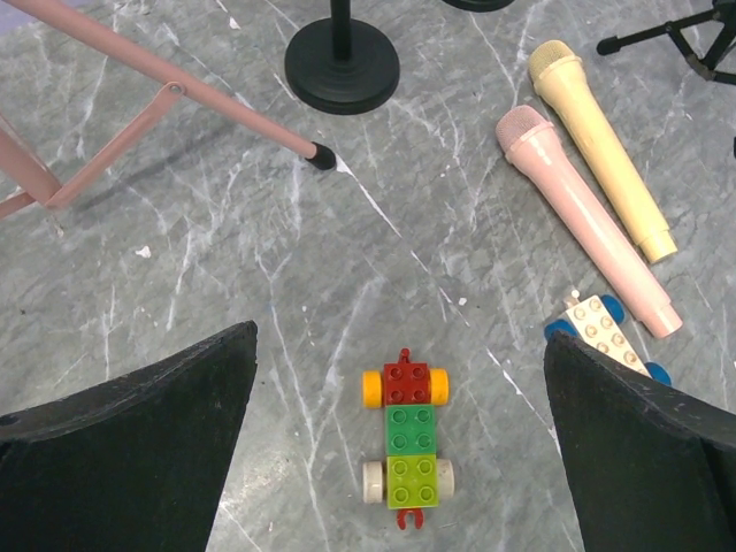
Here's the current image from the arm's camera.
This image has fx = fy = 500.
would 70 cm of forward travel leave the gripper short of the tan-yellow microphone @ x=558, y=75 no
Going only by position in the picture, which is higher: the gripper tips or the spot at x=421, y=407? The gripper tips are higher in the picture.
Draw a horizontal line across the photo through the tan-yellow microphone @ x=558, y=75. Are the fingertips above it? No.
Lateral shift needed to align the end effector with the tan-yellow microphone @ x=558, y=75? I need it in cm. 13.3 cm right to line up with the tan-yellow microphone @ x=558, y=75.
